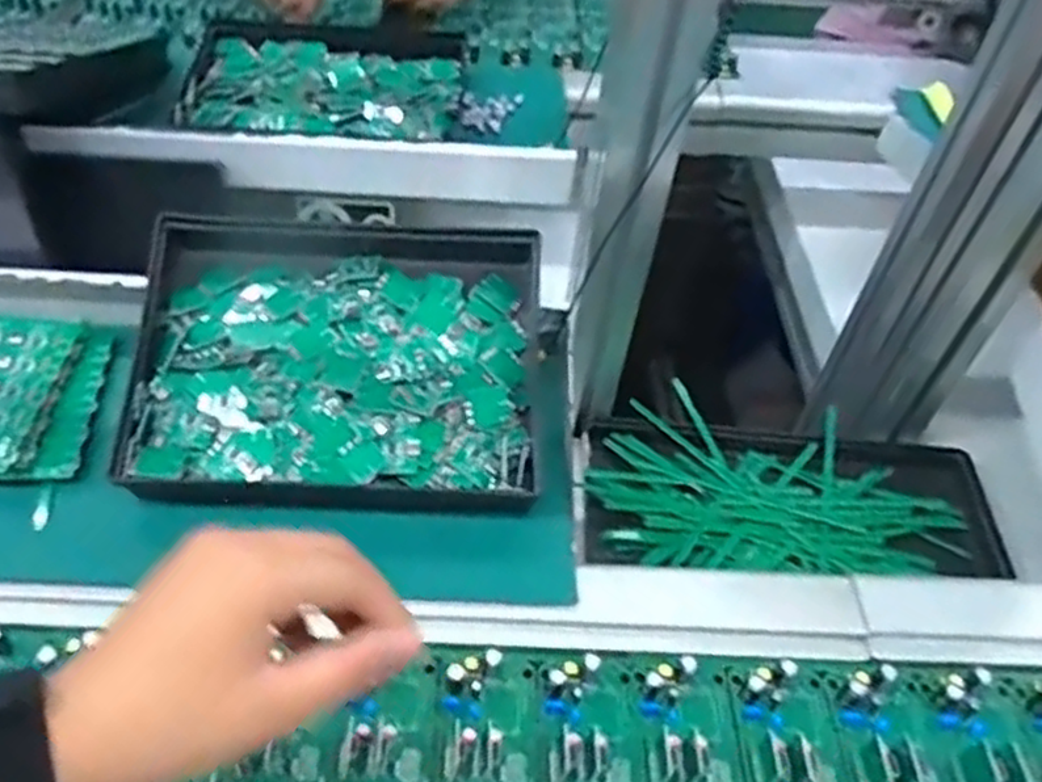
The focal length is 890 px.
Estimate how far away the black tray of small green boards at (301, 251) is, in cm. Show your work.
Endpoints: (117, 433), (540, 454)
Physical span ≈ 24.7 cm
Apparent span = √((540 - 117)² + (454 - 433)²) = 424 px
Depth = focal length × physical span / apparent span = 890 × 24.7 / 424 = 51.8 cm
